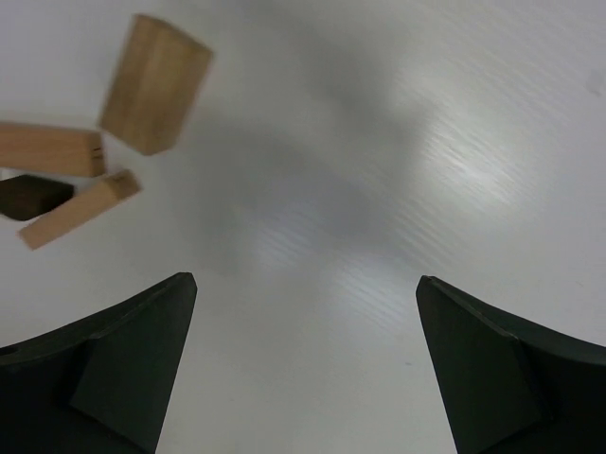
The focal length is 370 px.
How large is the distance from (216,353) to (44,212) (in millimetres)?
142

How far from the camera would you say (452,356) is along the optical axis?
4.48 inches

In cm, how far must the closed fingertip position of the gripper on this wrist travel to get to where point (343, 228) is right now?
7.8

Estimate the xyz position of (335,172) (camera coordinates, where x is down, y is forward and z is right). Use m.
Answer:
(-0.033, 0.208, 0.014)

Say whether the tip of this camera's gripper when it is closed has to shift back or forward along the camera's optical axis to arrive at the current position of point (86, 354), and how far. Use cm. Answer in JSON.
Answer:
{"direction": "back", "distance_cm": 7.1}

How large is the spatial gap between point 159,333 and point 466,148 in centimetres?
16.9

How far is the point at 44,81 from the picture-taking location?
21.0cm

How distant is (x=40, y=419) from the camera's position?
0.065 metres

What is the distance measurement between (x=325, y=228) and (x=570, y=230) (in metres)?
0.136

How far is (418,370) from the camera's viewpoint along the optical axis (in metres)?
0.250

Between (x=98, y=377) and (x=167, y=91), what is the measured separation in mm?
142

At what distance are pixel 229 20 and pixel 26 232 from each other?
0.172m

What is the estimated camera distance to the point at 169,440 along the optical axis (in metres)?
0.306

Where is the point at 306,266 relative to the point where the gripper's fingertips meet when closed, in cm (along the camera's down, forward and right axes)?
(0.0, 8.3, 0.1)

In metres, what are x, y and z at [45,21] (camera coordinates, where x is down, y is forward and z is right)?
(-0.113, 0.198, -0.141)

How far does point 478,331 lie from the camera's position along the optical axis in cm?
9.6

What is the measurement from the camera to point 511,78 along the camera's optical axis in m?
0.180

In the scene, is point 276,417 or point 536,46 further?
point 276,417

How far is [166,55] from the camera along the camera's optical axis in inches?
6.72

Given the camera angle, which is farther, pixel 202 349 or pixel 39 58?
pixel 202 349

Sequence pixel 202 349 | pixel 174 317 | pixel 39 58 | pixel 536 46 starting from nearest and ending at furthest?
pixel 174 317 < pixel 536 46 < pixel 39 58 < pixel 202 349

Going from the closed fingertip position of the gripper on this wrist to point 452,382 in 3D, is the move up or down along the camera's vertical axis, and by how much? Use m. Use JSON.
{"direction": "down", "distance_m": 0.025}

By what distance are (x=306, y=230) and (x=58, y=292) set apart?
0.619 ft

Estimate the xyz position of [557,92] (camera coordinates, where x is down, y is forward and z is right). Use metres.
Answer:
(-0.068, 0.180, 0.121)

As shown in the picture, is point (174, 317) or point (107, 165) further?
point (107, 165)

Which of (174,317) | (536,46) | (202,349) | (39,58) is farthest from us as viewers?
(202,349)

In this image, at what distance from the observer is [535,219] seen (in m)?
0.204
